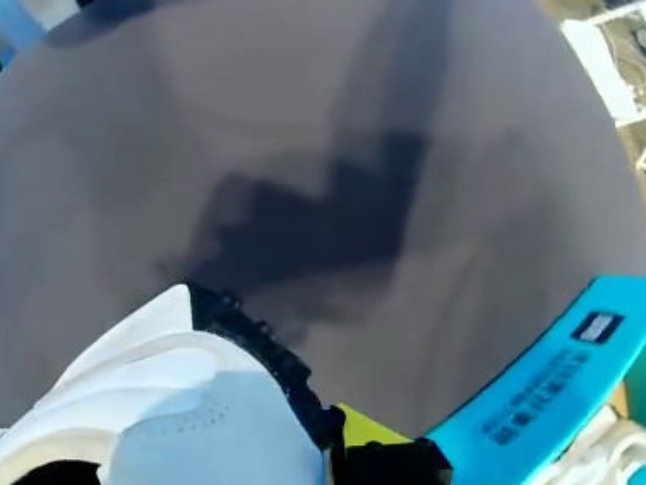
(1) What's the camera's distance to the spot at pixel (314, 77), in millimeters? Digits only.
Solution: 348
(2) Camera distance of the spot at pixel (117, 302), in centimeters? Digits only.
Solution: 30
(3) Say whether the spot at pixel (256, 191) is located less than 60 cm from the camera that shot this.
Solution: Yes
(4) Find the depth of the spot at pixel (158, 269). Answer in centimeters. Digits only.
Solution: 31
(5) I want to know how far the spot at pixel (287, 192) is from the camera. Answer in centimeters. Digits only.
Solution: 33
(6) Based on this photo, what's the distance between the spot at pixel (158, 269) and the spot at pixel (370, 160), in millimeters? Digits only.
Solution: 228
